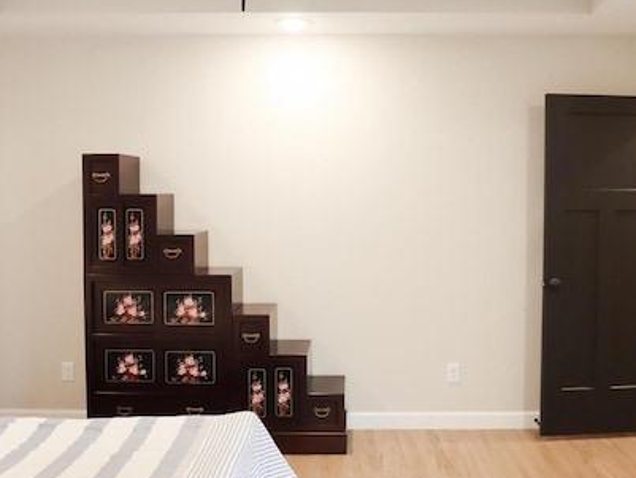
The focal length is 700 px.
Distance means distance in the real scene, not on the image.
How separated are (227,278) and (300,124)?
42.6 inches

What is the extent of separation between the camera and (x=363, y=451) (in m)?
4.00

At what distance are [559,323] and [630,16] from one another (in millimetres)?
1778

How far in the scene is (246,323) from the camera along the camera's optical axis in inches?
158

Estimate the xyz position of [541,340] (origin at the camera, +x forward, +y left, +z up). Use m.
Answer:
(4.22, -1.37, -0.62)

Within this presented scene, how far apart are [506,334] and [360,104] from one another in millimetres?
1714

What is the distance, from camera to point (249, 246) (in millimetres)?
4410

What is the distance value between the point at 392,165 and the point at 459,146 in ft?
1.41

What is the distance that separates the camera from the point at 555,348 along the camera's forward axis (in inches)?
162

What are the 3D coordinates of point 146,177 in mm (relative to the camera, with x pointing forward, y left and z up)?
(4430, 1067, 387)

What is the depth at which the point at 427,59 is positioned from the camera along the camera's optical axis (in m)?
4.29

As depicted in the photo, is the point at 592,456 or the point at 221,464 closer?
the point at 221,464

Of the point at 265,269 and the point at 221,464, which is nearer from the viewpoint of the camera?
the point at 221,464

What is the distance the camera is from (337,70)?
4.32m

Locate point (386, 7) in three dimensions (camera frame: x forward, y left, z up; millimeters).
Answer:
(3768, -370, 1251)

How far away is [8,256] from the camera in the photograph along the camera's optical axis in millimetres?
4524

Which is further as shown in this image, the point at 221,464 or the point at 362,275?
the point at 362,275

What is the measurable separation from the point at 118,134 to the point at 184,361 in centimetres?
148

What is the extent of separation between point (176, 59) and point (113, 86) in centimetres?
43

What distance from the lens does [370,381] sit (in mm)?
4406

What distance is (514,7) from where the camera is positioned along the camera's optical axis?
374 cm
